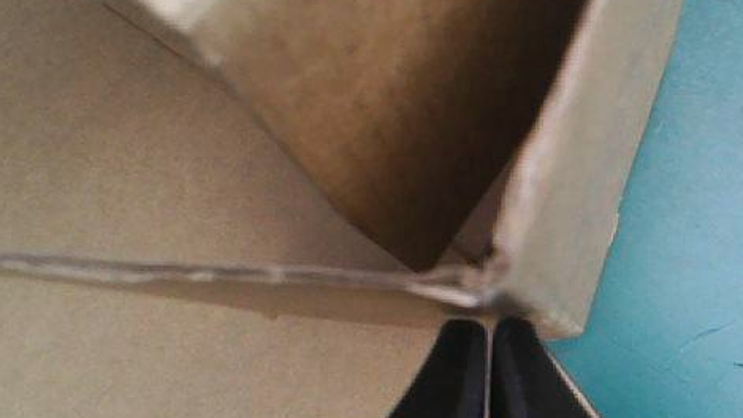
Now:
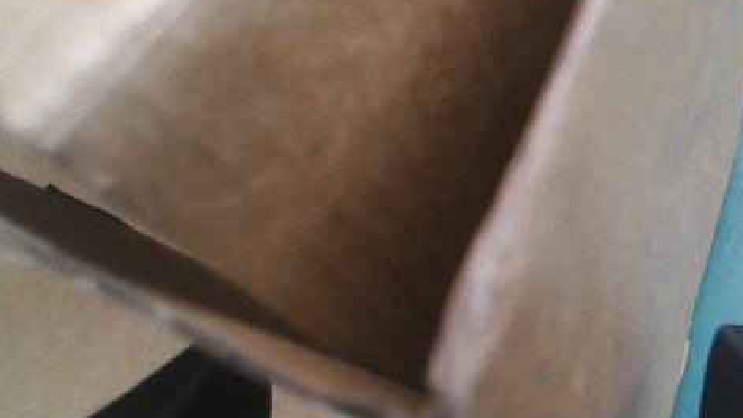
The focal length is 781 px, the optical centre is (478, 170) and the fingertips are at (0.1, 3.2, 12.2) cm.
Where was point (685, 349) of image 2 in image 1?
[616, 219]
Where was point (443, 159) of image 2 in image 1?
[439, 65]
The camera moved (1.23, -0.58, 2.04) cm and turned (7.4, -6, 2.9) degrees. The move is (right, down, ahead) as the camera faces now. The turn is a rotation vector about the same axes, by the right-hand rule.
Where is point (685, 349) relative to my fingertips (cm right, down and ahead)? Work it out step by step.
Same point in image 1: (616, 219)
Lens distortion: small
With the camera's turn undone = (616, 219) rotated by (-7.4, 6, -2.9) degrees = (710, 315)
Disparity in y = 315 - 349 = -34 px
Pixels from centre = 315 - 170 = 145 px
Depth = (focal length × move down - pixels from centre × move ahead) / disparity = (781 × (-0.58) - 145 × 2.04) / (-34) = (-452.98 - 295.8) / (-34) = -748.78 / (-34) = 22.0 cm
Right of the camera = (x - centre x) × depth / focal length = (685 - 478) × 22.0 / 781 = 5.8 cm
Down from the camera = (y - centre y) × depth / focal length = (349 - 170) × 22.0 / 781 = 5.0 cm
Offset = (right, down, depth) - fingertips = (5.8, 5.0, 22.0) - (0.1, 3.2, 12.2) = (5.7, 1.8, 9.8) cm
Would the fingertips close on that exact spot? no
